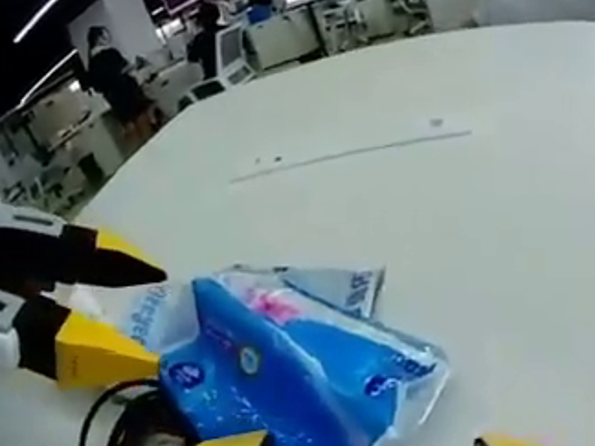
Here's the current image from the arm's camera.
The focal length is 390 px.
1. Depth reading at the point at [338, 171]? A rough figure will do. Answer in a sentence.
The point at [338, 171] has a depth from the camera of 41cm.
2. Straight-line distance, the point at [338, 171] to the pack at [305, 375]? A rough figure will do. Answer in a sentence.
distance from the point at [338, 171] to the pack at [305, 375] is roughly 28cm
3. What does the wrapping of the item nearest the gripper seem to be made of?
It seems to be made of thin, shiny plastic.
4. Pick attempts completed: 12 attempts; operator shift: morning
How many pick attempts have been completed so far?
12 attempts
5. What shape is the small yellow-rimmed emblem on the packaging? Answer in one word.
Round
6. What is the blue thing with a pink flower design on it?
A soft plastic pack, probably wipes or tissues.
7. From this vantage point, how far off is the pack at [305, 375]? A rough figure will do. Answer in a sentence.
The depth of the pack at [305, 375] is 16cm.
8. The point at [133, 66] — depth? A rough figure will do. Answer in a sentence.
From the viewpoint of this photo, the point at [133, 66] is 317cm away.
